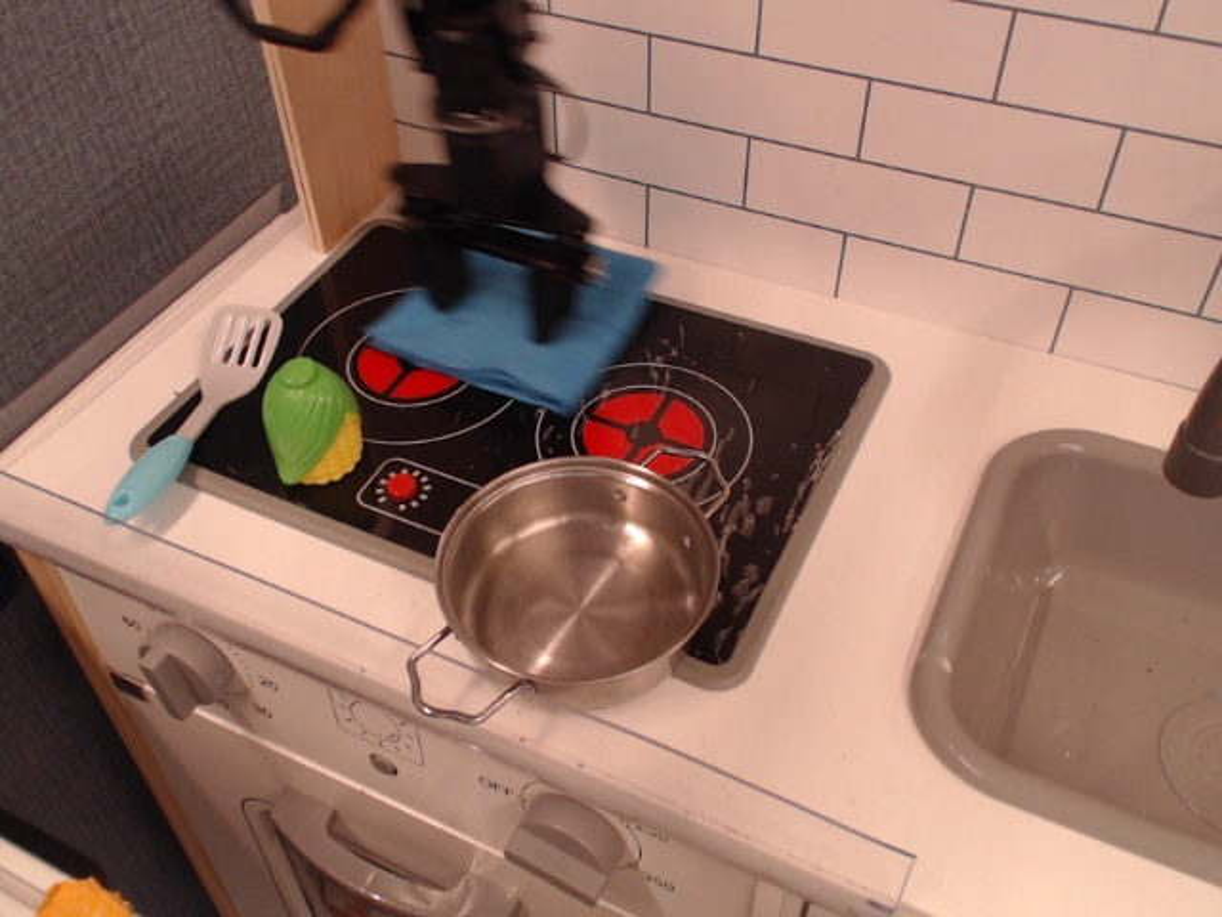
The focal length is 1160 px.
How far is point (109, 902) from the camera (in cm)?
25.4
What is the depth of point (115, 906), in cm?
25.3
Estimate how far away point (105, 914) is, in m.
0.25
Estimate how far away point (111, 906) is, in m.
0.25
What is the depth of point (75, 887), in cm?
25.7
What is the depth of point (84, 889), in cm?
25.6
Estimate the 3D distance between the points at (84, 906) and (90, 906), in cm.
0.1
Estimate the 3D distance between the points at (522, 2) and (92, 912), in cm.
32.6
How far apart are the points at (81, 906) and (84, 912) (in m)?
0.002
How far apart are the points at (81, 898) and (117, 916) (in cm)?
1.0
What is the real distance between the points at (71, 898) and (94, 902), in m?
0.005
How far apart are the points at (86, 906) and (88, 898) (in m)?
0.002
